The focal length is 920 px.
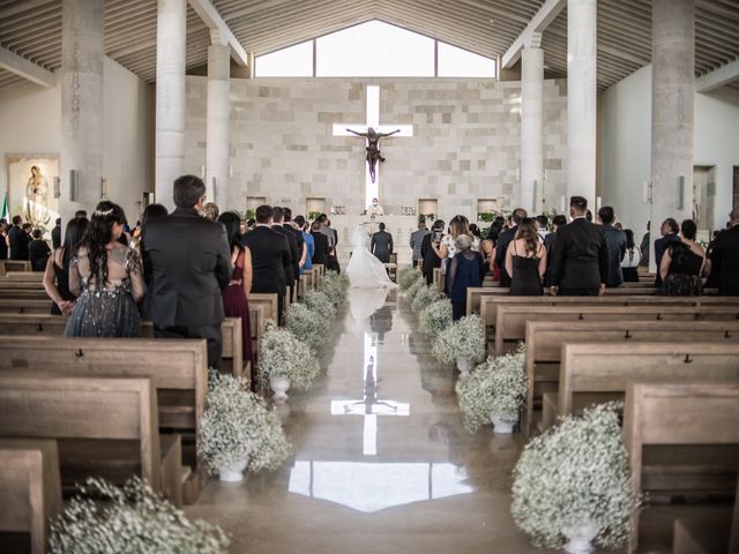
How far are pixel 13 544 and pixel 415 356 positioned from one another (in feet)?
22.4

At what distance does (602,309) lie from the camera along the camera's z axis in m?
6.34

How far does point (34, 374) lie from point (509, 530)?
2.14 m

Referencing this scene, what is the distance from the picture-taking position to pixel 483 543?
3.96 metres

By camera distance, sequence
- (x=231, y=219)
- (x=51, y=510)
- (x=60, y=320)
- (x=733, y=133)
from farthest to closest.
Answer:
(x=733, y=133)
(x=231, y=219)
(x=60, y=320)
(x=51, y=510)

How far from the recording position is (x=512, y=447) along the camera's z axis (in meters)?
5.69

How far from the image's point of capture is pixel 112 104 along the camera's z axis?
81.6 ft

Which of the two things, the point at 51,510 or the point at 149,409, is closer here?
the point at 51,510

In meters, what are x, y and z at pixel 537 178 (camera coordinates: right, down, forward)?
(4.36, -2.56, 23.94)

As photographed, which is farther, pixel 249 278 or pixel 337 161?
pixel 337 161

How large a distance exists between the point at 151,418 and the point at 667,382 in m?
1.98

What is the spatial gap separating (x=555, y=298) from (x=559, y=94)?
73.7 ft

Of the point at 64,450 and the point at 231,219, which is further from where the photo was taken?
the point at 231,219

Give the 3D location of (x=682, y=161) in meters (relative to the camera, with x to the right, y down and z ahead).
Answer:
(5.36, -1.98, 15.77)

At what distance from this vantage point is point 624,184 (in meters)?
27.3

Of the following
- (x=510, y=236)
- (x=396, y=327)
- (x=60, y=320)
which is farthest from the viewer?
(x=396, y=327)

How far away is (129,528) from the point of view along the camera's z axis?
2957 mm

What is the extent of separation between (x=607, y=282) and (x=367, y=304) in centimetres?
720

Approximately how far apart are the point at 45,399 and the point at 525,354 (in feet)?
10.6

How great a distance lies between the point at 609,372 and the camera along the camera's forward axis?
180 inches

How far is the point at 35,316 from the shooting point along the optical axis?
598cm

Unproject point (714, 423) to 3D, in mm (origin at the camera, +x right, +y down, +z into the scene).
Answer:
(1321, 560, 3539)

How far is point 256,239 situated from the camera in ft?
28.8
